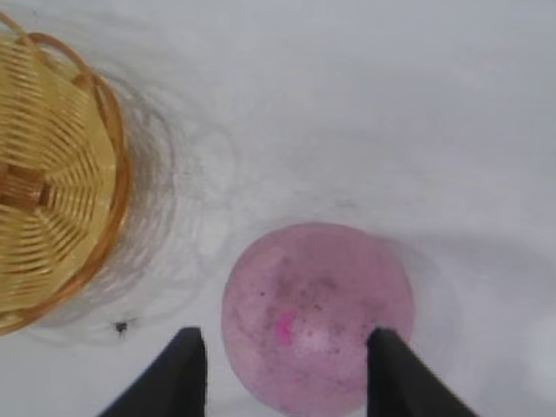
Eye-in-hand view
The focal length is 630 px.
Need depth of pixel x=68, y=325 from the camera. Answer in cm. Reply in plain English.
Pixel x=68, y=325 appears at a camera distance of 24.7 centimeters.

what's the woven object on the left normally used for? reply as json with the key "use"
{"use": "holding or carrying things"}

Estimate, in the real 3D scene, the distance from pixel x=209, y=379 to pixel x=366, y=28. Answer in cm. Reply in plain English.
From pixel x=209, y=379 to pixel x=366, y=28 it is 14.3 centimeters.

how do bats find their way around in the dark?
most bats use echolocation, making high-pitched sounds and listening for the echoes.

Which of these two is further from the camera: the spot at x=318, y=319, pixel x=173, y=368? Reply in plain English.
In this photo, of the spot at x=318, y=319 and pixel x=173, y=368, the more distant one is the spot at x=318, y=319.

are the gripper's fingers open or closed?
open

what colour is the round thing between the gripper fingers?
pink

